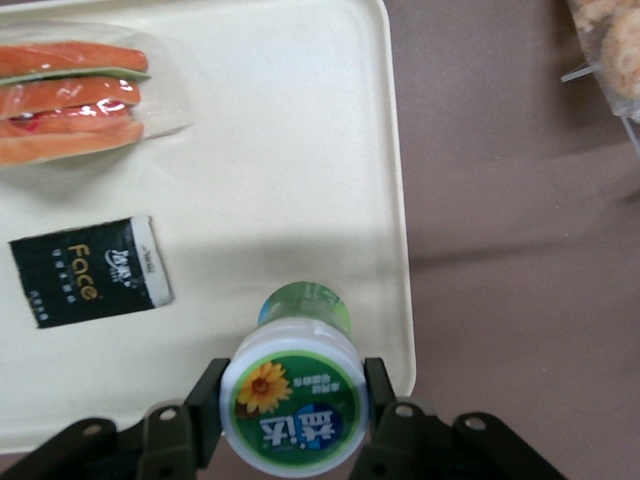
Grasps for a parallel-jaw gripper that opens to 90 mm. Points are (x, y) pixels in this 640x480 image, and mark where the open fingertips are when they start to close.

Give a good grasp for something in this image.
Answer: [[41, 211], [137, 325]]

